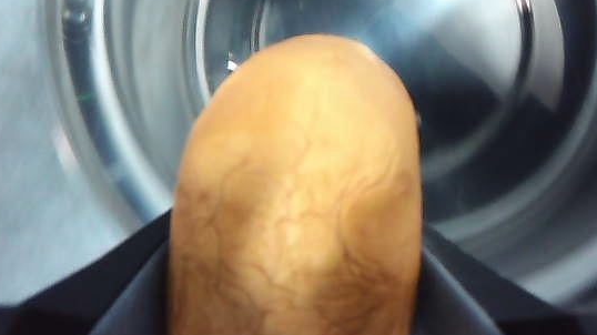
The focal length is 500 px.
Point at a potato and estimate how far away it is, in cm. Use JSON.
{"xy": [297, 225], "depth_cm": 8.5}
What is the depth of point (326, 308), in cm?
8.4
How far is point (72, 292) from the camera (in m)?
0.083
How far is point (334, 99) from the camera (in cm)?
9.3
